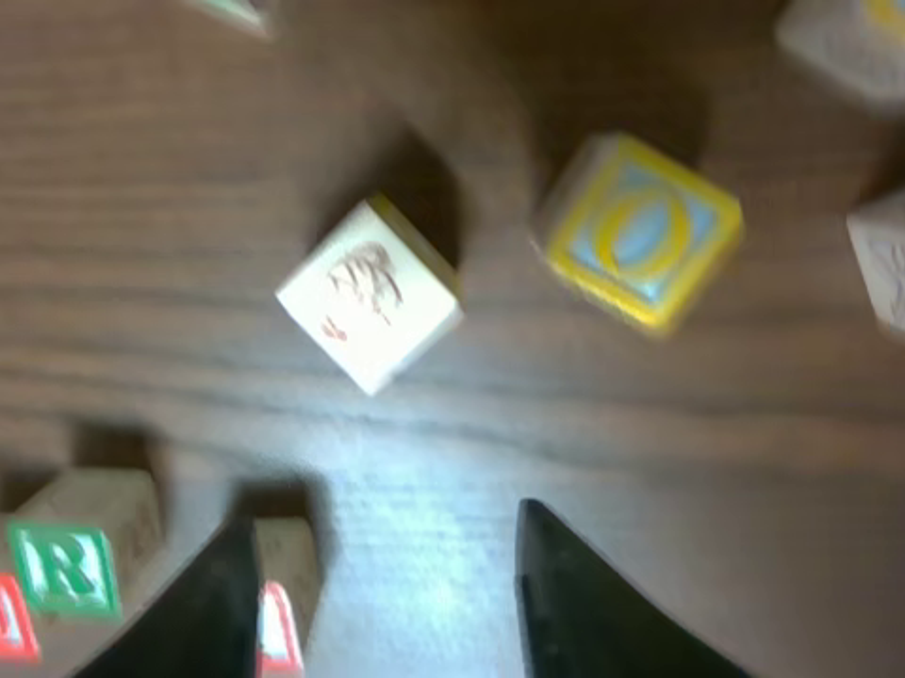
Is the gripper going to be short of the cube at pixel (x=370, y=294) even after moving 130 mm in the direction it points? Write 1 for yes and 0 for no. 0
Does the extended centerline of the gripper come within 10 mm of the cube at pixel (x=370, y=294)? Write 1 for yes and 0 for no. 0
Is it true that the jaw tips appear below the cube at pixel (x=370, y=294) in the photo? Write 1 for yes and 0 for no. 1
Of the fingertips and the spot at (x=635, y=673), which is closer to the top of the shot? the fingertips
